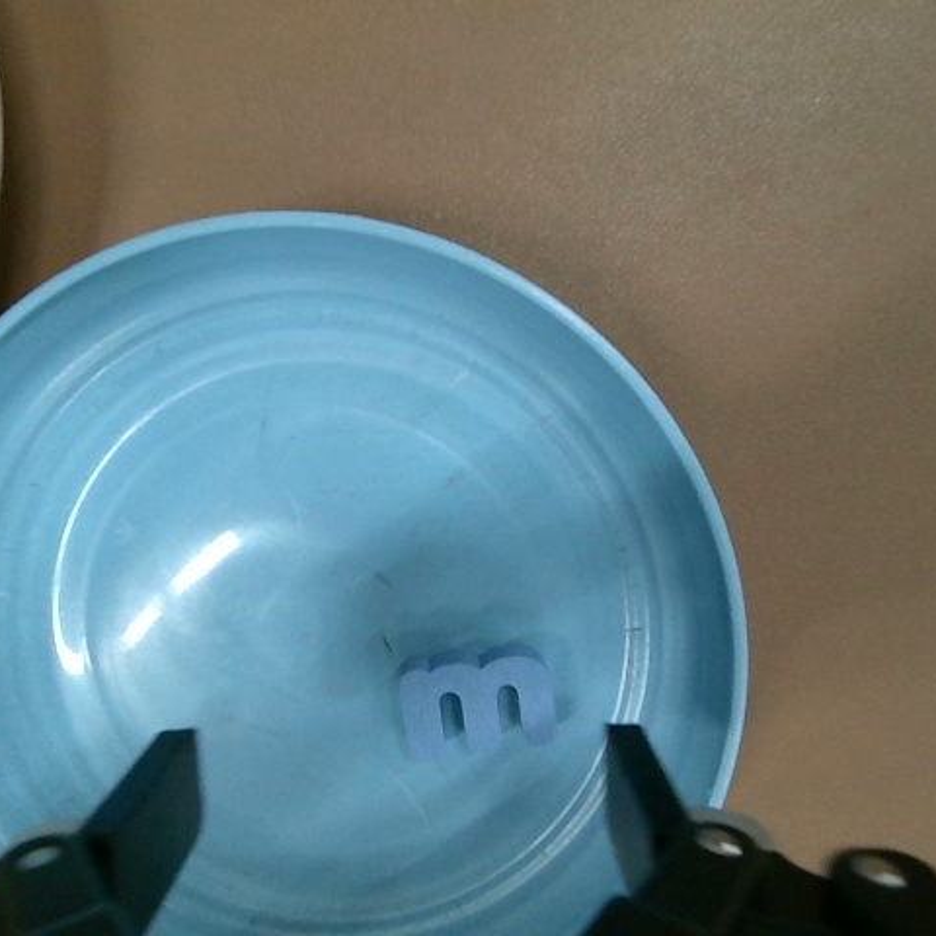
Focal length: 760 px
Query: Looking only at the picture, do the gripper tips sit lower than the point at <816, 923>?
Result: No.
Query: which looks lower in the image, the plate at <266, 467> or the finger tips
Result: The finger tips are lower in the image.
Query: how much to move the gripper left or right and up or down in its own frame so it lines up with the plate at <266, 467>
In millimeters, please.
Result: Shift 34 mm left and 58 mm up.
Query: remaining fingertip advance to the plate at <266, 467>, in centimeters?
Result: About 2.7 cm, forward only.
